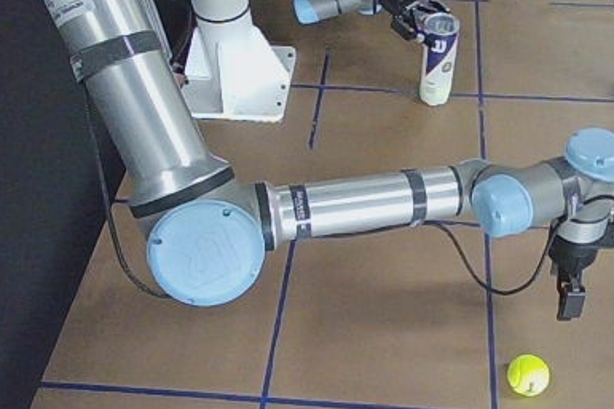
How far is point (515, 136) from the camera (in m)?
1.385
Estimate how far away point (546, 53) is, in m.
1.564
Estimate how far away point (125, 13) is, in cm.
57.2
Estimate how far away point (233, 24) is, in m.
1.292
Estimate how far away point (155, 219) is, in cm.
59.2
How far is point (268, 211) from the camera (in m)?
0.762
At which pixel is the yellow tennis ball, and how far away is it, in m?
(528, 374), 0.986 m
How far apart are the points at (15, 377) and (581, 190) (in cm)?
107.8
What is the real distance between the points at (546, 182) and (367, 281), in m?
0.509
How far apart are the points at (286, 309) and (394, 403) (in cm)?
27.2
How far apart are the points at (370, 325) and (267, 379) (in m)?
0.211
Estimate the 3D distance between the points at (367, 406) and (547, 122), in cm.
81.3
